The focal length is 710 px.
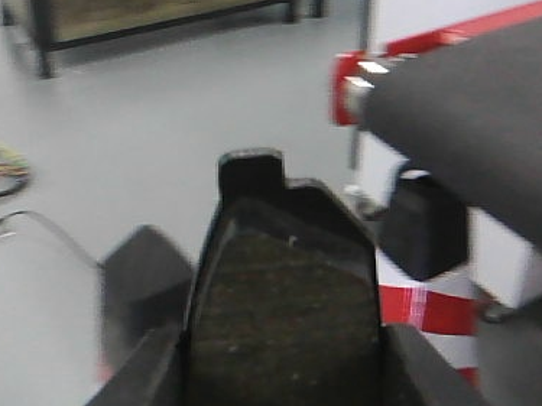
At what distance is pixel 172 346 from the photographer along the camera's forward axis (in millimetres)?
109

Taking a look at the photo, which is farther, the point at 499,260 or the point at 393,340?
the point at 499,260

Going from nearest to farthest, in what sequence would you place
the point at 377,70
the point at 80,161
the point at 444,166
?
the point at 444,166 < the point at 377,70 < the point at 80,161

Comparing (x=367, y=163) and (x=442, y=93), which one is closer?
(x=442, y=93)

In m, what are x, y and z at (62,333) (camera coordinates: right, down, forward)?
(-0.458, 0.287, 1.583)

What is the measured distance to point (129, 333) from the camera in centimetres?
75.2

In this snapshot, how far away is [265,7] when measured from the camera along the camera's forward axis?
324.1cm

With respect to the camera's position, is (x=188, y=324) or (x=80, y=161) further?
(x=80, y=161)

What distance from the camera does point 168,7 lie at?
279.2 centimetres

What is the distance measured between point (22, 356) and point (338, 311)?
1.55 meters

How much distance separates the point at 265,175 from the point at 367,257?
0.071 feet

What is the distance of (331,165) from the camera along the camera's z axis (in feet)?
7.04

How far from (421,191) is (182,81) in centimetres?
189.1

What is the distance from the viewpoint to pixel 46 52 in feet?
8.66

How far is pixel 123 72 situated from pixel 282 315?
2.72 meters

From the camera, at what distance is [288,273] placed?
0.11 m

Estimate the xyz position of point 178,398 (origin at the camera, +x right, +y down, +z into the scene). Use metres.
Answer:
(-0.014, 0.029, 0.108)

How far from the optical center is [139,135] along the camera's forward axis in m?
2.32

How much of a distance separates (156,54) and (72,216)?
1109 mm

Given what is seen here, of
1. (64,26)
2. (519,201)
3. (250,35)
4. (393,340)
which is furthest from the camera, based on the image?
(250,35)

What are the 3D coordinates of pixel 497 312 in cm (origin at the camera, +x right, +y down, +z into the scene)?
(49.3, 24.0, 155.2)

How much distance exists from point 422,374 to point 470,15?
132.3 cm

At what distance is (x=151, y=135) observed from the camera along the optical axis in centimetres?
232.0
